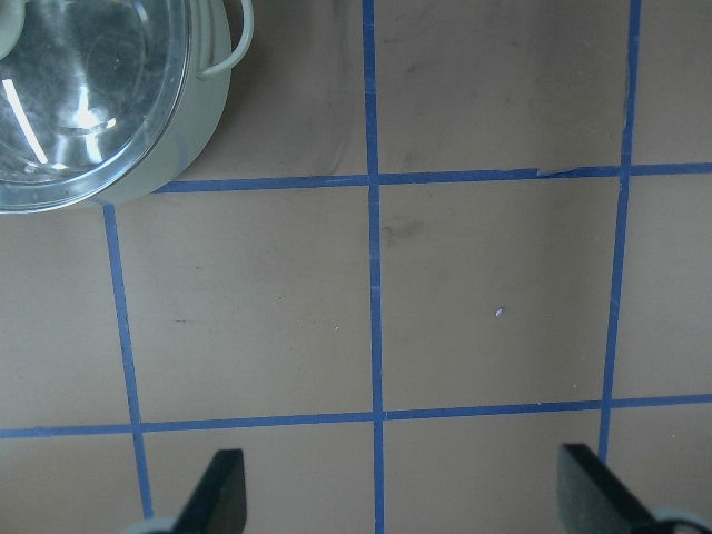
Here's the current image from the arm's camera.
Prompt: Can you tell how far the point at [581, 511] is from the camera?
(A) 5 inches
(B) 9 inches
Response: A

Prompt: So how far away from us is the point at [156, 189] in this picture?
(A) 67 inches
(B) 35 inches
(C) 18 inches
Response: C

Prompt: How far away from the viewer does the point at [416, 102] sit?
(A) 10 inches
(B) 5 inches
(C) 34 inches
(D) 18 inches
Response: D

Prompt: please estimate depth for the point at [356, 244]
(A) 9 inches
(B) 6 inches
(C) 19 inches
(D) 13 inches
Response: C

Prompt: Give me the range from the camera to the point at [584, 233].
(A) 19 inches
(B) 30 inches
(C) 47 inches
Response: A

